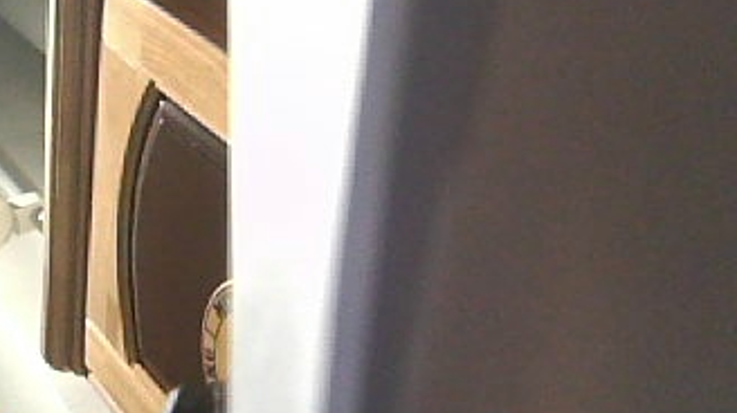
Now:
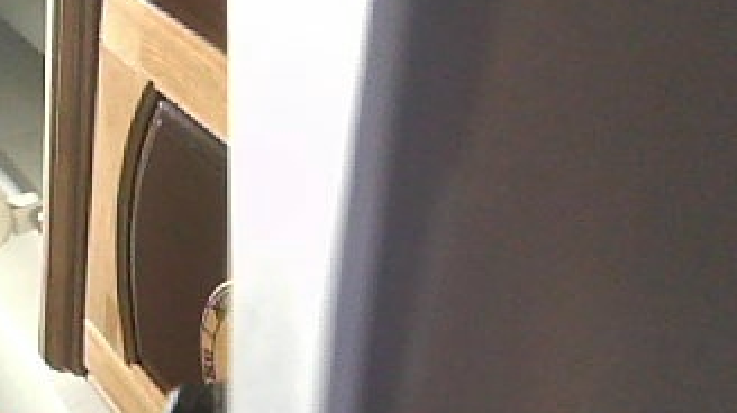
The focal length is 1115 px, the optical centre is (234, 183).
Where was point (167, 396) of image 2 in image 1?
[168, 395]
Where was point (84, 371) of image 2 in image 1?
[85, 370]
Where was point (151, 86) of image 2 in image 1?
[153, 85]
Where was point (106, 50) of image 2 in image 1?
[108, 49]
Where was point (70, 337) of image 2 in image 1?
[72, 337]
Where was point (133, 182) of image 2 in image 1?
[134, 182]
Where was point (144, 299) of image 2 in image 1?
[145, 299]
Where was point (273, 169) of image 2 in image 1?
[284, 165]
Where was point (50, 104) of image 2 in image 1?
[51, 103]
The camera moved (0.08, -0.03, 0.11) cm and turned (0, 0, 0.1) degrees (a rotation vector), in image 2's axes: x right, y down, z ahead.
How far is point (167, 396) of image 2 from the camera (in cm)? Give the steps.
Match in image 1: (168, 395)
Lens distortion: small
With the camera's turn undone = (168, 395) rotated by (0, 0, -0.1) degrees = (168, 395)
Disparity in x = 168 - 167 = 1 px, too small to triangulate
Estimated depth: about 111.5 cm
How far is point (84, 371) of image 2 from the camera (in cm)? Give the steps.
Match in image 1: (85, 370)
Lens distortion: small
With the camera's turn undone = (85, 370) rotated by (0, 0, -0.1) degrees = (85, 370)
Disparity in x = 85 - 84 = 1 px, too small to triangulate
Estimated depth: about 129.5 cm
